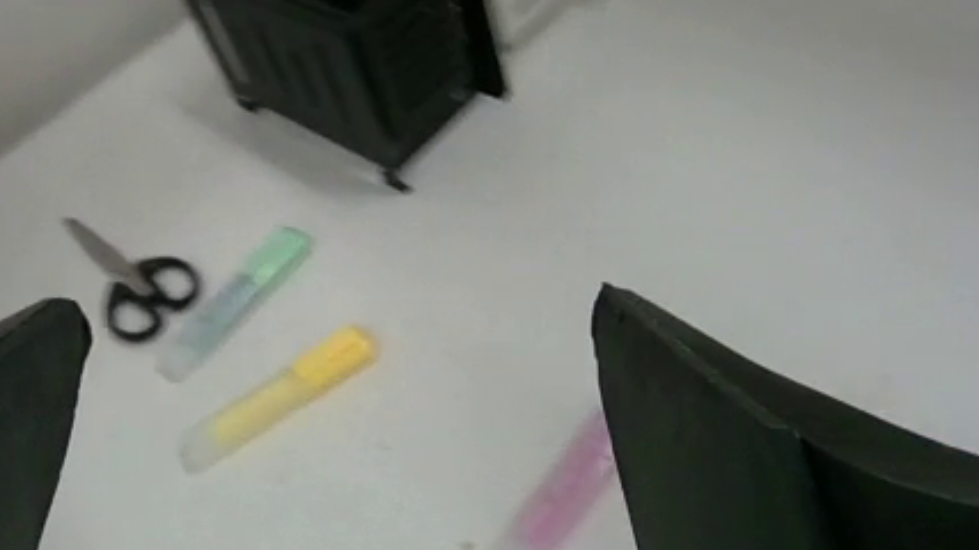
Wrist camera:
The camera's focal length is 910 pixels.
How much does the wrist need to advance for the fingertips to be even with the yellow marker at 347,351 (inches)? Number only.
6.9

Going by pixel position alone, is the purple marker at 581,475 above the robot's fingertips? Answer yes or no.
No

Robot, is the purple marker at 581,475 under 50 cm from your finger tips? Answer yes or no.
Yes

